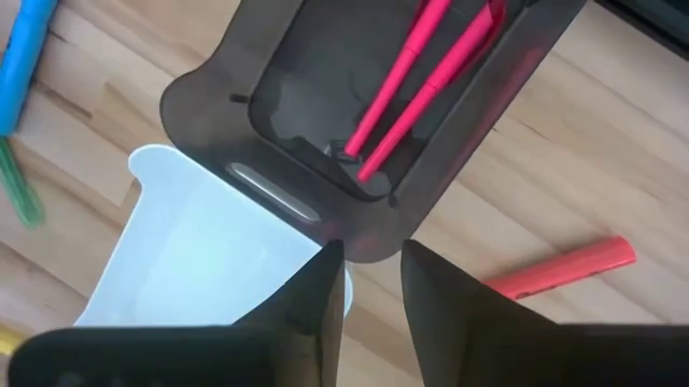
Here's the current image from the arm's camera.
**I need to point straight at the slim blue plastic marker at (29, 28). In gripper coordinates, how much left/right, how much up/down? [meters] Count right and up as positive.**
[-0.230, 0.081]

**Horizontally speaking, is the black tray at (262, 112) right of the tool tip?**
nope

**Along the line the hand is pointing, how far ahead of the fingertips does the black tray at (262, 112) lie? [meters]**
0.155

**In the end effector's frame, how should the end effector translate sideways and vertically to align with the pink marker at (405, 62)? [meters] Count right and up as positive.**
[0.029, 0.057]

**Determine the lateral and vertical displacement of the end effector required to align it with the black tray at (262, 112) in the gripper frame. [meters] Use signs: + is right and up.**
[-0.068, 0.025]

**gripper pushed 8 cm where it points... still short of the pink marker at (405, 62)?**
yep

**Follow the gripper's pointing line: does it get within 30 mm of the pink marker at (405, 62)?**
nope

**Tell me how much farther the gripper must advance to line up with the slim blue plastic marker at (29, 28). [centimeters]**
17.3

